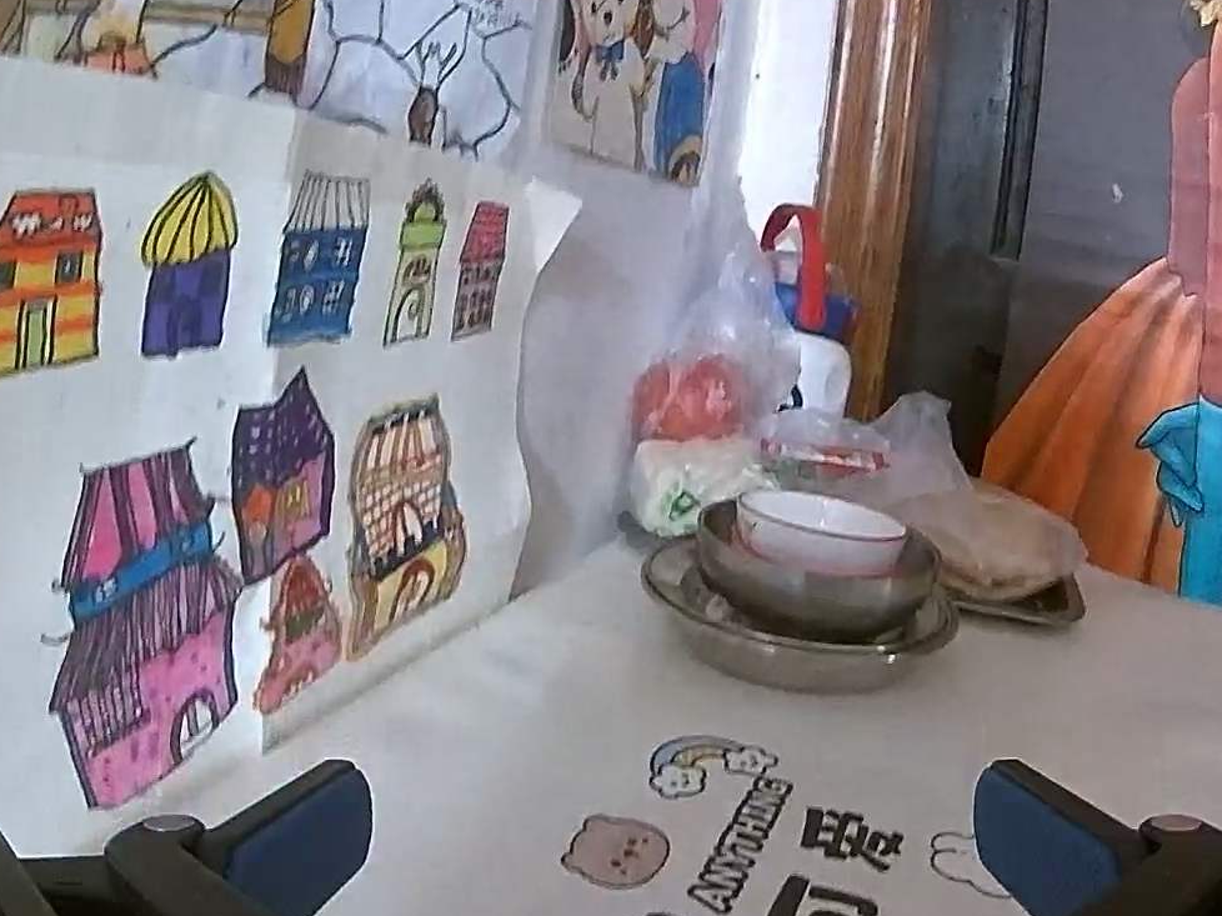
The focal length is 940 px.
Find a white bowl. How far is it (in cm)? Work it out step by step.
Pixel: (804, 531)
Edges: (737, 517), (901, 550)
Span in pixels = √((901 - 737)² + (550 - 517)²) = 167 px
Real span ≈ 8.3 cm
Distance = focal length · real span / span in pixels = 940 · 8.3 / 167 = 46.7 cm
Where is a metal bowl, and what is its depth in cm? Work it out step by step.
Pixel: (776, 592)
Edges: (698, 558), (929, 596)
Span in pixels = √((929 - 698)² + (596 - 558)²) = 234 px
Real span ≈ 11.9 cm
Distance = focal length · real span / span in pixels = 940 · 11.9 / 234 = 47.8 cm
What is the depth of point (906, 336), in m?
0.938
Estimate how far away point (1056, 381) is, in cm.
91.5
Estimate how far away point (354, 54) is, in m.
0.293
